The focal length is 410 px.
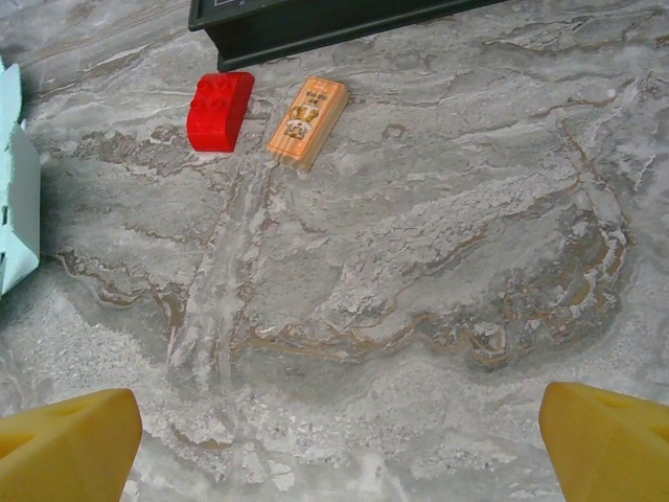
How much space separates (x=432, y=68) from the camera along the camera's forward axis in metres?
0.267

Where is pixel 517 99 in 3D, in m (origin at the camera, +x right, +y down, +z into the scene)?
(0.110, -0.091, 0.244)

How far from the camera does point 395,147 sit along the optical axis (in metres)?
0.255

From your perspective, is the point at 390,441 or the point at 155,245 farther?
the point at 155,245

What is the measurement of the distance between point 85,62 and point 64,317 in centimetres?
23.7

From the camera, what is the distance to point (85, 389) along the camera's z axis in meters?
0.255

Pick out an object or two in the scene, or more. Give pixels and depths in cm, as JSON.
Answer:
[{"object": "orange printed block", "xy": [307, 121], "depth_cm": 26.1}]

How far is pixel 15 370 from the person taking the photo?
27.4cm

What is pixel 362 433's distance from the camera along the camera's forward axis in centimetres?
20.6

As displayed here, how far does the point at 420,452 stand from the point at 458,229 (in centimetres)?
11.7

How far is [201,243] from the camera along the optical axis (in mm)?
269

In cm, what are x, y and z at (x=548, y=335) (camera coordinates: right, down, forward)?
(10.4, 4.1, 19.9)

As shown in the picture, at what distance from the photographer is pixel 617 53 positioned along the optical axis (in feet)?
0.777

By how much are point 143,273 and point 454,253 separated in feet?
0.658

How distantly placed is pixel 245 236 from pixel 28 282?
17.4 centimetres

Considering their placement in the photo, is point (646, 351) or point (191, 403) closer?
point (646, 351)

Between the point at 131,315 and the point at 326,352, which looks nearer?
the point at 326,352

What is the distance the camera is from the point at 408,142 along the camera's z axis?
0.254 metres
